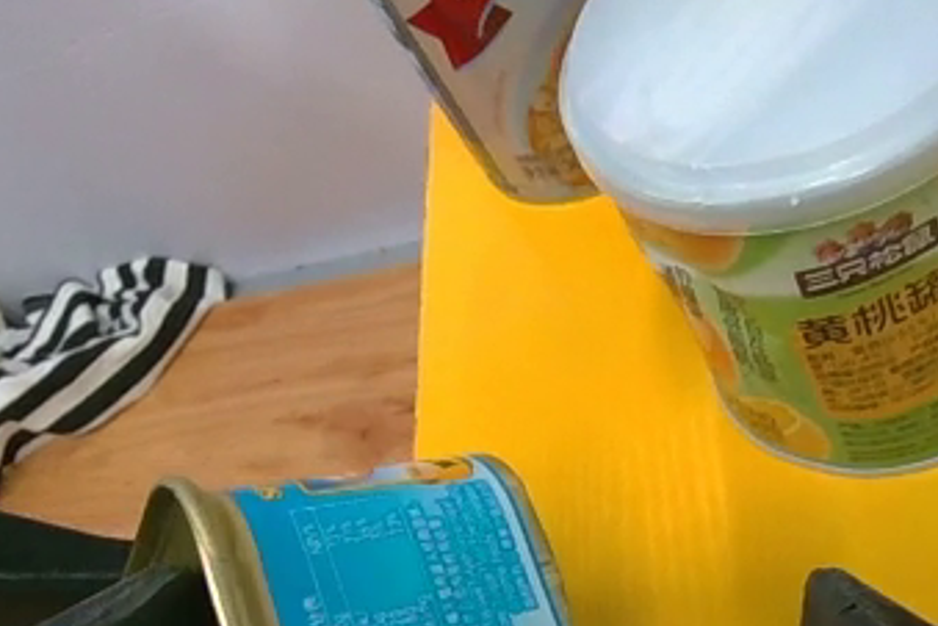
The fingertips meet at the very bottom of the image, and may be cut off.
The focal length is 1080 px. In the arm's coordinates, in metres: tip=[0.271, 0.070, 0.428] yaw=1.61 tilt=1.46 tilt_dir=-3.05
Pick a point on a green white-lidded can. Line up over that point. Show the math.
Green white-lidded can: pixel (812, 76)
Where the gripper would land: (502, 603)
Error right in the image ~ 0.056 m
Error up in the image ~ 0.061 m
Image right, in the arm's axes = (cos(yaw), sin(yaw)) = (cos(1.61), sin(1.61)) = (-0.039, 0.999)
Image up, in the arm's axes = (-sin(yaw), cos(yaw)) = (-0.999, -0.039)
Move = error right * image right + error up * image up = 0.056 * (-0.039, 0.999) + 0.061 * (-0.999, -0.039) = (-0.063, 0.054) m
New position = tip + move = (0.271, 0.070) + (-0.063, 0.054) = (0.208, 0.124) m
Distance to move = sqrt((-0.063)**2 + 0.054**2) = 0.083 m
Lined up before the move (within 0.02 m)? 0.083 >= 0.02, so no
